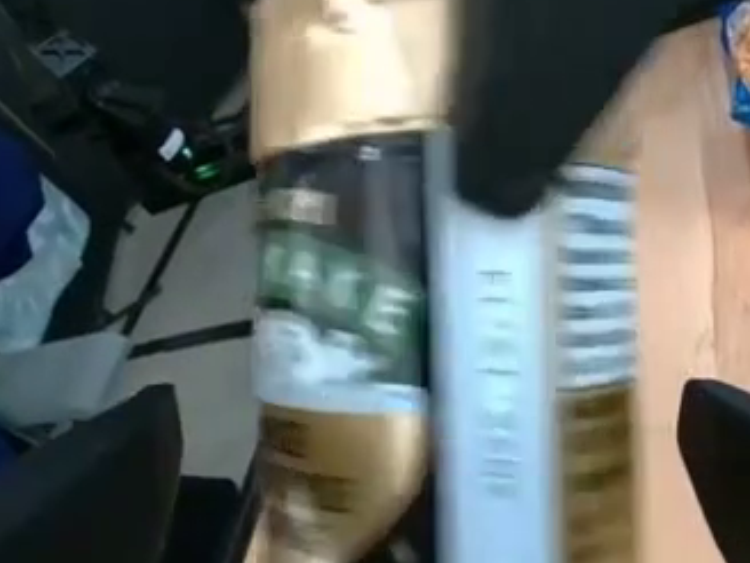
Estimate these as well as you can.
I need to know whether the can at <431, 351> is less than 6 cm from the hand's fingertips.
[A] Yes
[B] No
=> [A] Yes
